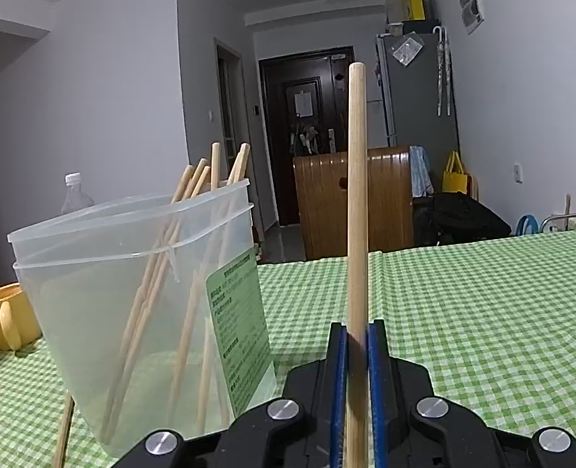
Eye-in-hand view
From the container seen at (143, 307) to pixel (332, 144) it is 474.3 cm.
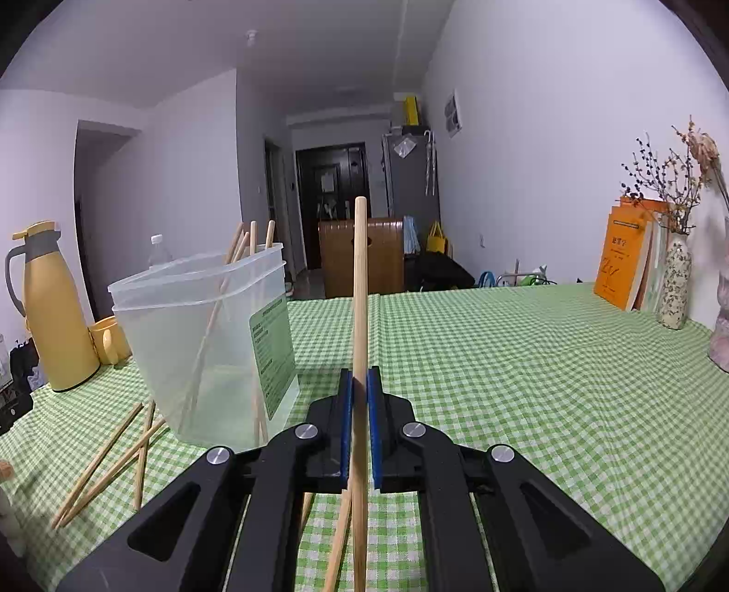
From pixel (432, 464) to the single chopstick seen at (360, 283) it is 8.9 cm.
